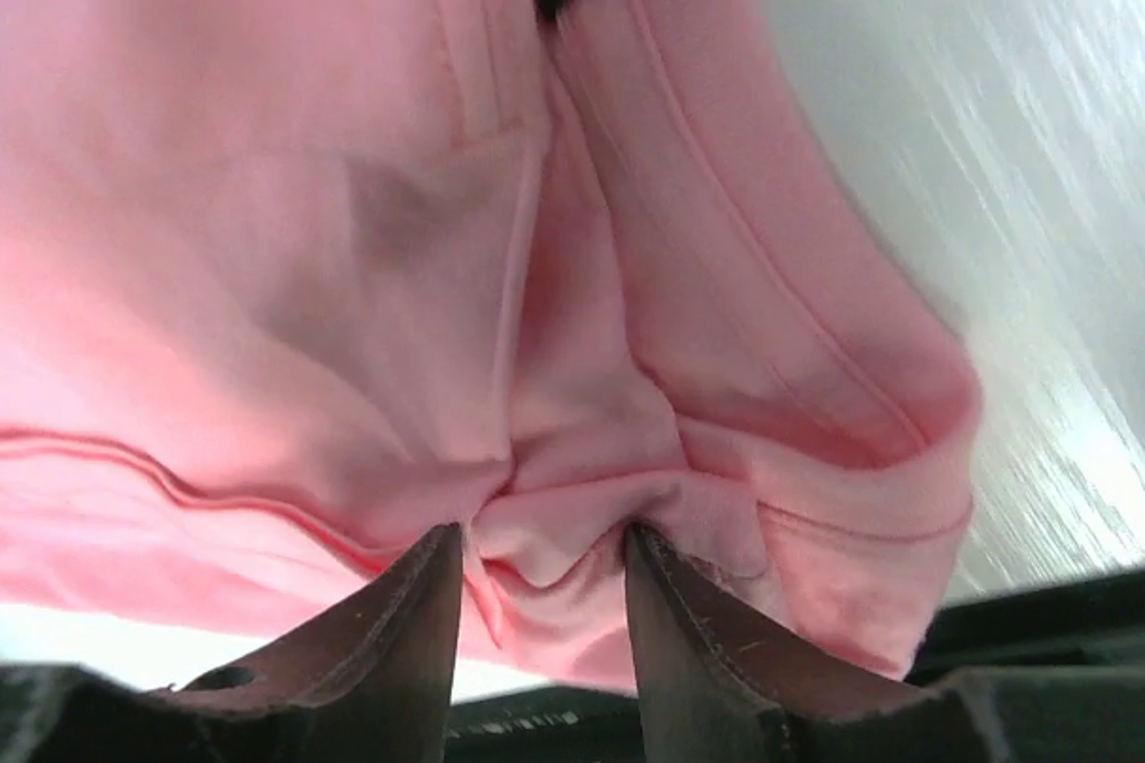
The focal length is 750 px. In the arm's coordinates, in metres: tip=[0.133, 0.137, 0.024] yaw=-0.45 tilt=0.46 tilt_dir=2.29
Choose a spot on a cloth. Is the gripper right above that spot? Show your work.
Cloth: pixel (316, 248)
Spot straight below the gripper: (541, 529)
Error right in the image ≈ -0.042 m
Error up in the image ≈ 0.052 m
Image right, in the arm's axes = (cos(yaw), sin(yaw)) = (cos(-0.45), sin(-0.45)) = (0.900, -0.435)
Image up, in the arm's axes = (-sin(yaw), cos(yaw)) = (0.435, 0.900)
Move = error right × image right + error up × image up = -0.042 × (0.900, -0.435) + 0.052 × (0.435, 0.900) = (-0.015, 0.065) m
New position = tip + move = (0.133, 0.137) + (-0.015, 0.065) = (0.118, 0.202) m
Length of the move = √((-0.015)² + 0.065²) = 0.067 m
Lined up (within 0.02 m)? 0.067 ≥ 0.02, so no
